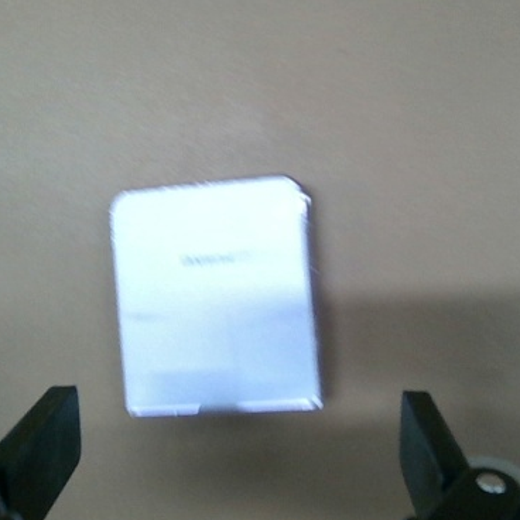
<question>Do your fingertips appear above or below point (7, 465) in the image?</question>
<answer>above</answer>
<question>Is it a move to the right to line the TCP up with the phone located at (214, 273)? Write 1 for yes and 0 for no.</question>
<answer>0</answer>
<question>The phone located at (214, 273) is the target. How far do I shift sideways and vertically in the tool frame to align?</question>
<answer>left: 0.5 in and up: 1.2 in</answer>
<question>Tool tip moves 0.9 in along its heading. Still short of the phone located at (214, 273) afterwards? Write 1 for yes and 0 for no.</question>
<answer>1</answer>
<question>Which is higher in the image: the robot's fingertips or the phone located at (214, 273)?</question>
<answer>the phone located at (214, 273)</answer>
